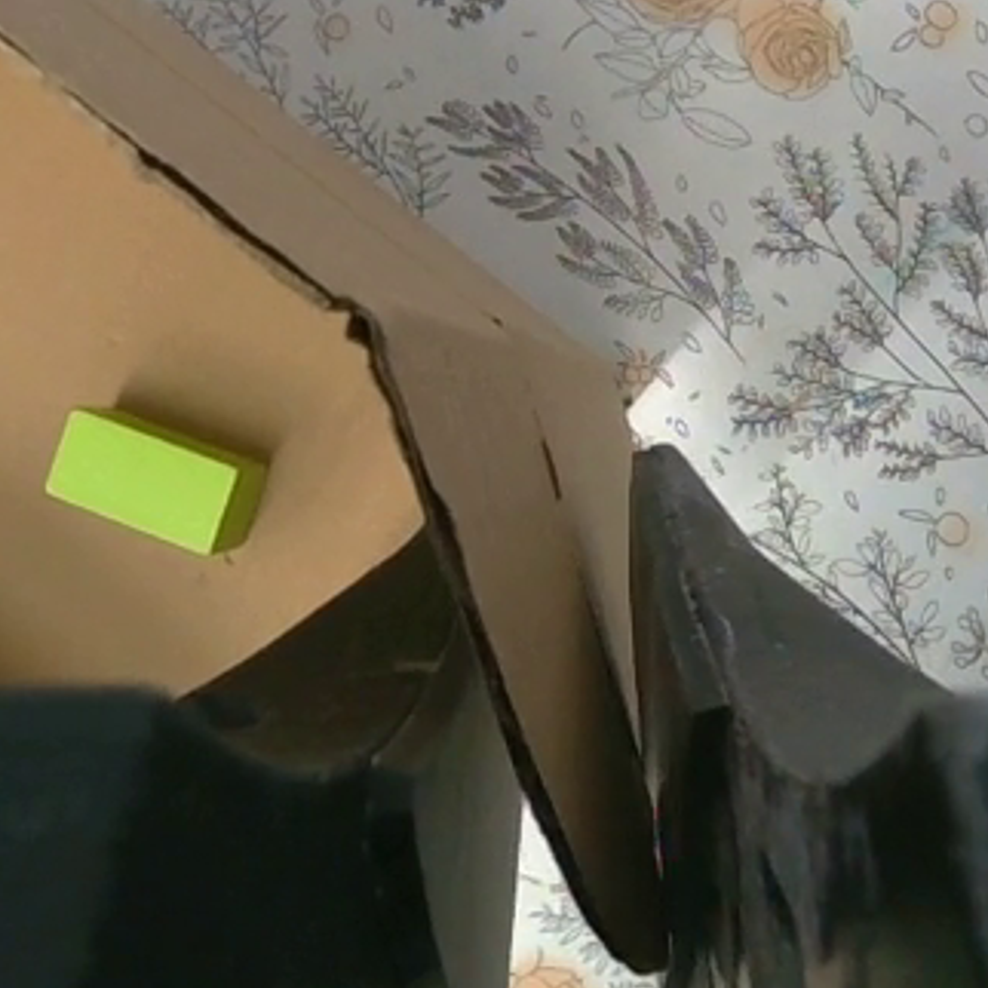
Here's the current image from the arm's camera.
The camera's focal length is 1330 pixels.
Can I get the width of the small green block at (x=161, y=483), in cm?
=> 2.7
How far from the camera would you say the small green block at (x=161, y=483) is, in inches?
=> 13.9
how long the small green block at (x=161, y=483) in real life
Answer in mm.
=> 55
